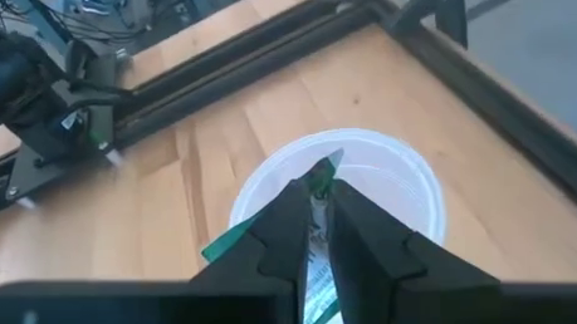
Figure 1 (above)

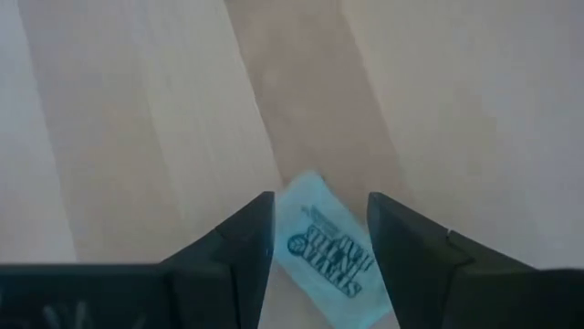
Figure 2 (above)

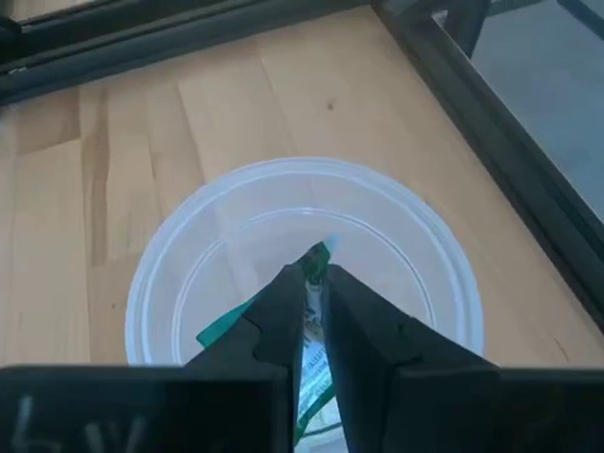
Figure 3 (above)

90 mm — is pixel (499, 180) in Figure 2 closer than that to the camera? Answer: no
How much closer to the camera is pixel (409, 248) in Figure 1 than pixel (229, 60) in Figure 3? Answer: 238 mm
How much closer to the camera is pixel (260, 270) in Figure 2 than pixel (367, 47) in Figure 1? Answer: 318 mm
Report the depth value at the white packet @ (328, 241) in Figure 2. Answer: 117 mm
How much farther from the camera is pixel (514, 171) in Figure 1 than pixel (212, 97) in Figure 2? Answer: 141 mm
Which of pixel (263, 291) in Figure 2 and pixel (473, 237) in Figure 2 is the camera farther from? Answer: pixel (473, 237) in Figure 2
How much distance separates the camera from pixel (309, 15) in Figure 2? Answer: 131 mm
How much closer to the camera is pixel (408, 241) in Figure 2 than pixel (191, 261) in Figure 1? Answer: 240 mm
